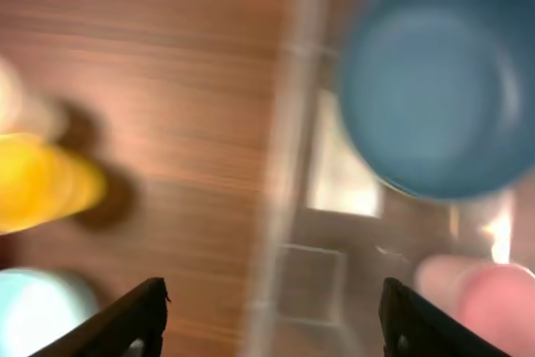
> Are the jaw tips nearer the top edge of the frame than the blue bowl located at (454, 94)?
no
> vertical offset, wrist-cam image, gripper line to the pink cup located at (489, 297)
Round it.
9 cm down
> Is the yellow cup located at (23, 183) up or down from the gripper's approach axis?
down
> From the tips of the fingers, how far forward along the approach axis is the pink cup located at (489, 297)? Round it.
9 cm
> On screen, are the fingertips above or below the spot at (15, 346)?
above
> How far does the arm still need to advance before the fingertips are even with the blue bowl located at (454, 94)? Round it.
27 cm
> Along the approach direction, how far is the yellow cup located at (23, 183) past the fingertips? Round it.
13 cm
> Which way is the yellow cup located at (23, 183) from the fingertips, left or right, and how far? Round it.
18 cm left
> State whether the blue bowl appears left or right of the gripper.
right
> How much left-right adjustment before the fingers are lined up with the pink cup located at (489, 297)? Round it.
14 cm right
